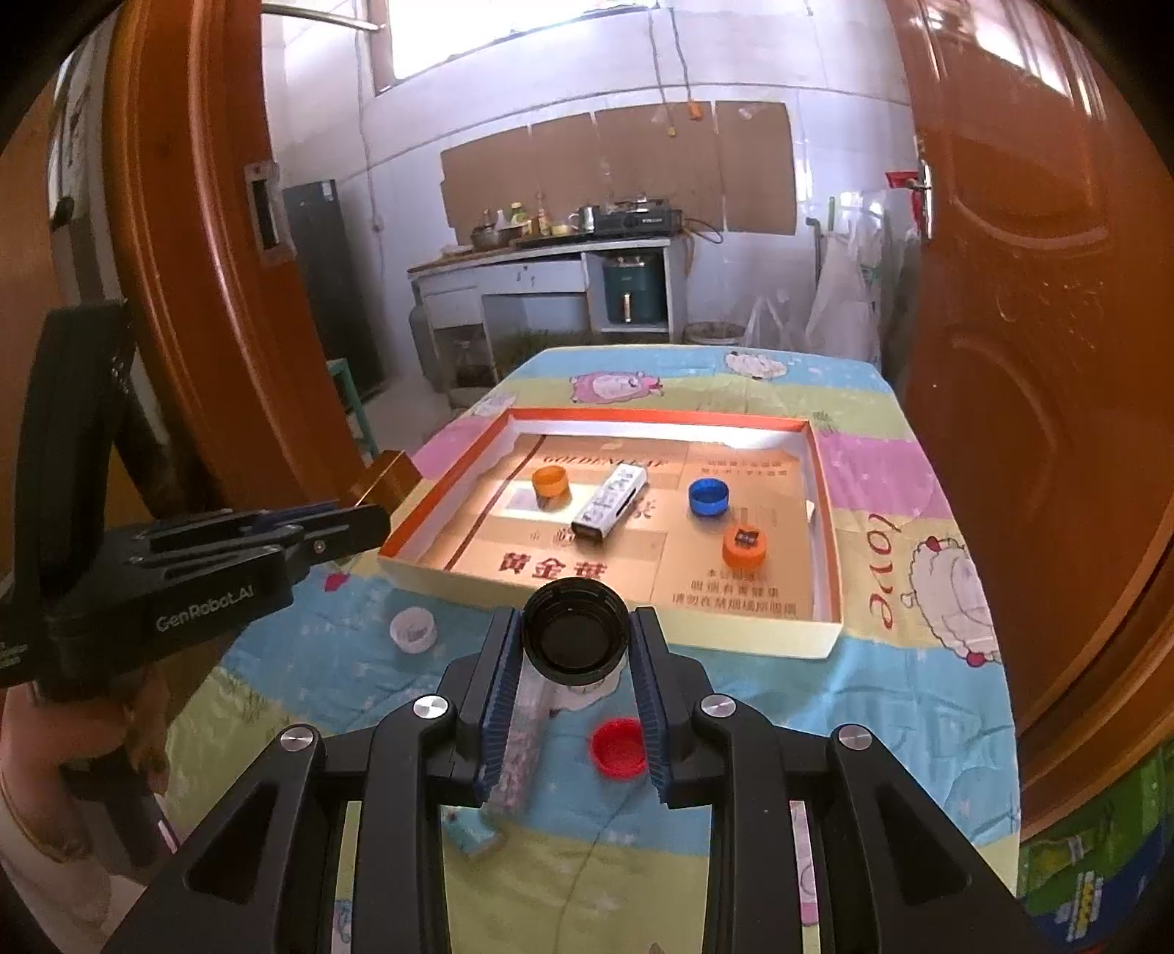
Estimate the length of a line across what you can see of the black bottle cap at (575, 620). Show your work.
Actual size ≈ 3.1 cm
Edge pixels: (574, 577), (577, 686)
Size in the image = sqrt((577 - 574)^2 + (686 - 577)^2) = 109 px
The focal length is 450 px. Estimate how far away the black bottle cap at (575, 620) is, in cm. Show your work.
Distance = focal length * actual size / size in the image = 450 * 3.1 / 109 = 12.8 cm
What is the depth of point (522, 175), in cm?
184.0
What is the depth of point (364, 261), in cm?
242.2
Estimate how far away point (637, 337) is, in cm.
178.6
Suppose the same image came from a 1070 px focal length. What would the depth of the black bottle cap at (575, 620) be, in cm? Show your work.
Distance = focal length * actual size / size in the image = 1070 * 3.1 / 109 = 30.4 cm
